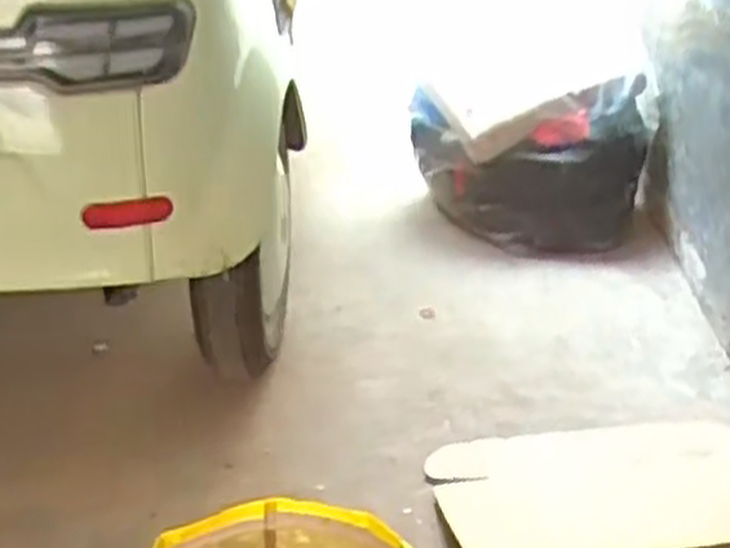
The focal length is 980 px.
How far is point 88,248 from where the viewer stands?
1119 millimetres

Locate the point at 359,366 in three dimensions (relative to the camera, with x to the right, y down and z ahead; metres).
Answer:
(-0.008, 0.140, 1.478)

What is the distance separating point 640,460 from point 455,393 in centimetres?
27.5

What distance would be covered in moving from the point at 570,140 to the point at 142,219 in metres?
0.863

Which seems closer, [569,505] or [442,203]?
[569,505]

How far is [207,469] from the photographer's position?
3.983 feet

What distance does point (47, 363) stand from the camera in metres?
1.458

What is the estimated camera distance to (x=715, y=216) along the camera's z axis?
1.551m

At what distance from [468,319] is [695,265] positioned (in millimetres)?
402

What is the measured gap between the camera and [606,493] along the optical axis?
1.194m

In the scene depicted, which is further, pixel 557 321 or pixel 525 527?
pixel 557 321

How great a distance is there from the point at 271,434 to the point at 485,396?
1.022ft

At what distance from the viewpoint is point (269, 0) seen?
127.7 centimetres

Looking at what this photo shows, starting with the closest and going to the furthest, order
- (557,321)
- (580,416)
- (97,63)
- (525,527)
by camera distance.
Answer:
(97,63)
(525,527)
(580,416)
(557,321)

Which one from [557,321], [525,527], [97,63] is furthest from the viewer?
[557,321]

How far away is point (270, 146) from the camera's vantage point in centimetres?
149.9

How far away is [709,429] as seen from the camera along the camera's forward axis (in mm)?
1260

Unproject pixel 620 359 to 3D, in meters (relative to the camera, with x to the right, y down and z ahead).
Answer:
(0.388, 0.130, 1.469)

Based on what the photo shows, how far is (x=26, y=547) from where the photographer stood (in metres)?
1.103

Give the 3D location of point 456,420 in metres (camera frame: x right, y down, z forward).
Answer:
(0.123, 0.197, 1.310)

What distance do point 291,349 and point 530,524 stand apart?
1.437 feet

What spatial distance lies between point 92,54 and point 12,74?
112 mm

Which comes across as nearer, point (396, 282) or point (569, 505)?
point (569, 505)
